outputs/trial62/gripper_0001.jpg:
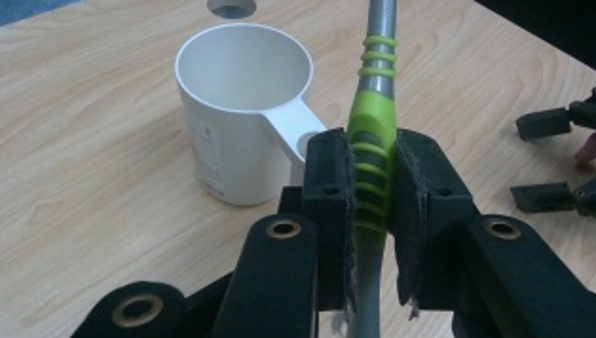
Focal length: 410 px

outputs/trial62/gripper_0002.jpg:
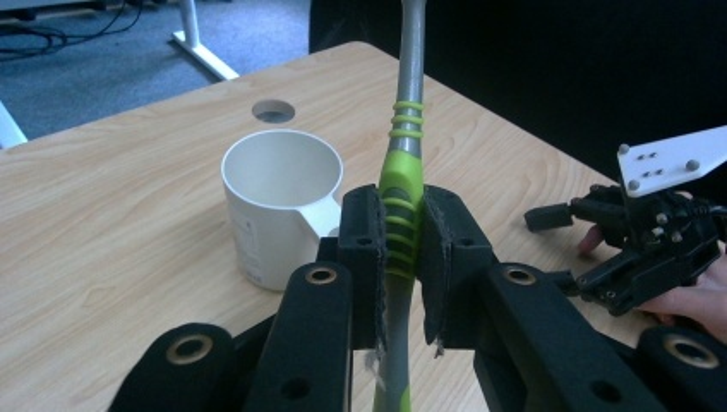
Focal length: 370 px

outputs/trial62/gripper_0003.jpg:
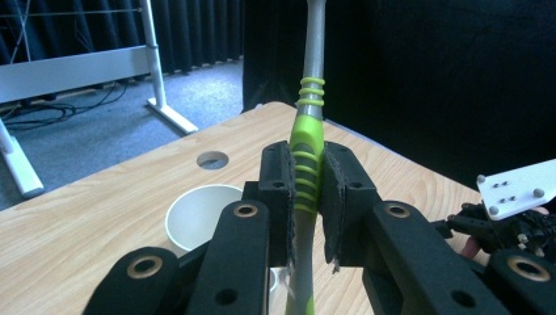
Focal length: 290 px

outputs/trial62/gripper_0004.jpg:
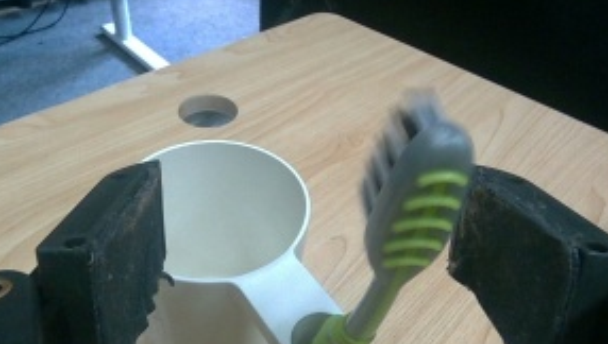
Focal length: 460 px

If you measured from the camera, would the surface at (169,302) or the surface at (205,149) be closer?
The closer one is the surface at (169,302).

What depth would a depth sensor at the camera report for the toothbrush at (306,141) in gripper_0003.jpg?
0.10 m.

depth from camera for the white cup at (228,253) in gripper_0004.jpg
The camera is 0.23 m from the white cup at (228,253) in gripper_0004.jpg.

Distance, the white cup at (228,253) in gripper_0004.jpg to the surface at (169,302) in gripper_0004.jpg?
About 0.07 m apart.

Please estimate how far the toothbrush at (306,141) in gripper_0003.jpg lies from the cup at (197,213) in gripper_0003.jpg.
About 0.19 m apart.

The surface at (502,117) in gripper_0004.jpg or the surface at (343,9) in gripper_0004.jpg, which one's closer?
The surface at (502,117) in gripper_0004.jpg sits closer.

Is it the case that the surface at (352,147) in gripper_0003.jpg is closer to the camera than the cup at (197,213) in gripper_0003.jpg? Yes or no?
No.

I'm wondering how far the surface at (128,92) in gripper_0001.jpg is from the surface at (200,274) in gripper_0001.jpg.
It's about 0.17 m.

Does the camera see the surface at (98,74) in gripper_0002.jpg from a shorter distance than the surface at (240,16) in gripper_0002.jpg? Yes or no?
Yes.

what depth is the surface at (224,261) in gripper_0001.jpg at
Depth: 0.26 m.

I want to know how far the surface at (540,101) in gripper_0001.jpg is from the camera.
About 0.39 m from the camera.

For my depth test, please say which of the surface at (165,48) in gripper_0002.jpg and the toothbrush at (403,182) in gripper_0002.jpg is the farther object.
The more distant is the surface at (165,48) in gripper_0002.jpg.

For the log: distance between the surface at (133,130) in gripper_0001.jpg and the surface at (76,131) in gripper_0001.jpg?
Roughly 0.04 m.

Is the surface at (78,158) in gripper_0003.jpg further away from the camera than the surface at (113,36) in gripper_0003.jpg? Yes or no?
No.

